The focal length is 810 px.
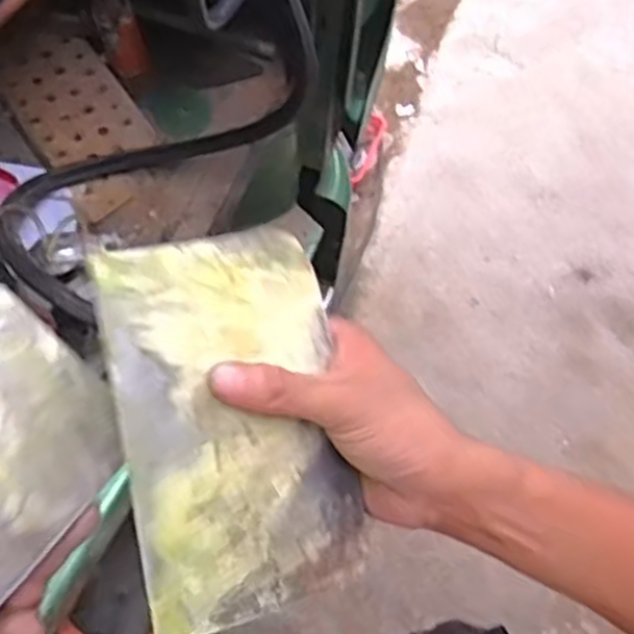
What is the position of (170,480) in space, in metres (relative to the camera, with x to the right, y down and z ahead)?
(-0.063, 0.070, 0.356)

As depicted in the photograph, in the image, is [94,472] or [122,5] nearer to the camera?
[94,472]

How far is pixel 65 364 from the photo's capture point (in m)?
0.385

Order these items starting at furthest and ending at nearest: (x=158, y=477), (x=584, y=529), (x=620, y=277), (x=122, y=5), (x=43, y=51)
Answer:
(x=620, y=277)
(x=43, y=51)
(x=122, y=5)
(x=584, y=529)
(x=158, y=477)

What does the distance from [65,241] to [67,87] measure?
1.175 feet

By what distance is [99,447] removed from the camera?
1.258 ft

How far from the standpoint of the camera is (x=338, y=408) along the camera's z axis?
36.4 cm

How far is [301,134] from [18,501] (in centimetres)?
128.6

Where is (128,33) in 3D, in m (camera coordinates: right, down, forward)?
(-0.297, -0.447, 1.274)

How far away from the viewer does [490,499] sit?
38.3cm

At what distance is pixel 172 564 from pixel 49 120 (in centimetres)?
113.5

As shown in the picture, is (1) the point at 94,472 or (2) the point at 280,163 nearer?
(1) the point at 94,472

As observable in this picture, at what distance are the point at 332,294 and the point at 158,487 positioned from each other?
1.802m

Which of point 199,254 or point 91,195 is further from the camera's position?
point 91,195

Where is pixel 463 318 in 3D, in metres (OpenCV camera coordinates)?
(0.471, 0.003, 2.577)

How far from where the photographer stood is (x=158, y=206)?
128.8 centimetres

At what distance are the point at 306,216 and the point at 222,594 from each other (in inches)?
56.58

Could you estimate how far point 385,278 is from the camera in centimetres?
274.9

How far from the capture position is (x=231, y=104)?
4.524 feet

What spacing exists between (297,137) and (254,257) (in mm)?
1231

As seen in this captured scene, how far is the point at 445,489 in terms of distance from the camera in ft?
1.234

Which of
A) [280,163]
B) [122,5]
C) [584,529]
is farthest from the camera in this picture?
[280,163]

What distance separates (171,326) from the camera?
1.195 ft
